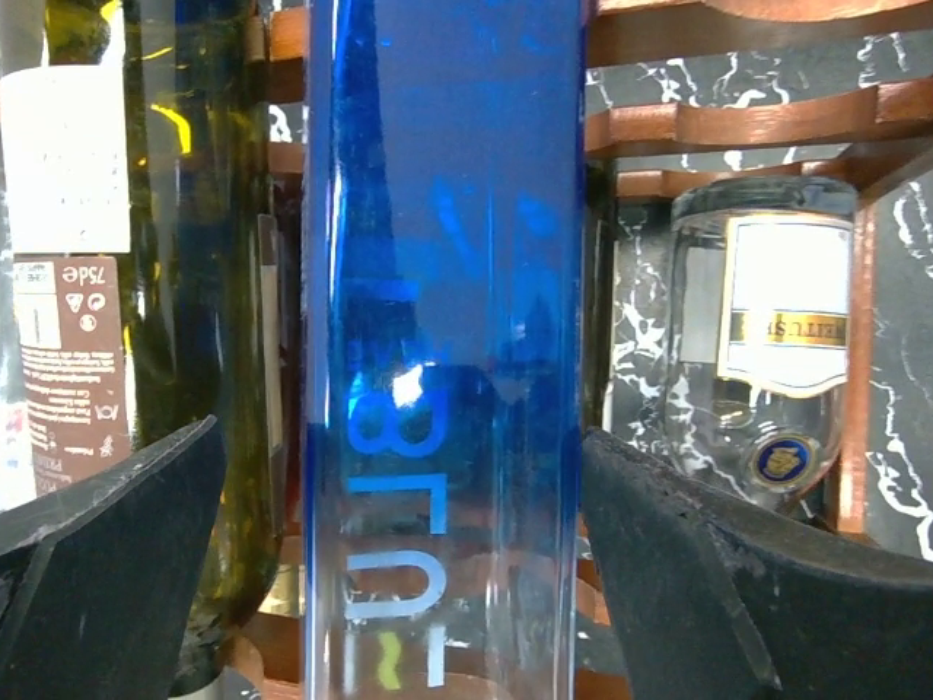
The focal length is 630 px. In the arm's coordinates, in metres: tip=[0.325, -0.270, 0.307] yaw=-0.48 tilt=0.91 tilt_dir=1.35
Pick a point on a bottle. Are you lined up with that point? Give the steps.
Bottle: at (133, 101)
Going straight down, the gripper lands at: (397, 430)
Offset right in the picture ≈ -0.065 m
Offset up in the picture ≈ 0.081 m
Picture right, in the arm's axes = (cos(yaw), sin(yaw)) = (cos(-0.48), sin(-0.48)) = (0.887, -0.462)
Picture up, in the arm's axes = (-sin(yaw), cos(yaw)) = (0.462, 0.887)
Move = offset right × picture right + offset up × picture up = -0.065 × (0.887, -0.462) + 0.081 × (0.462, 0.887) = (-0.020, 0.102) m
New position = tip + move = (0.325, -0.270) + (-0.020, 0.102) = (0.305, -0.168) m
Length of the move = √((-0.020)² + 0.102²) = 0.104 m
Lined up (within 0.02 m)? 0.104 ≥ 0.02, so no
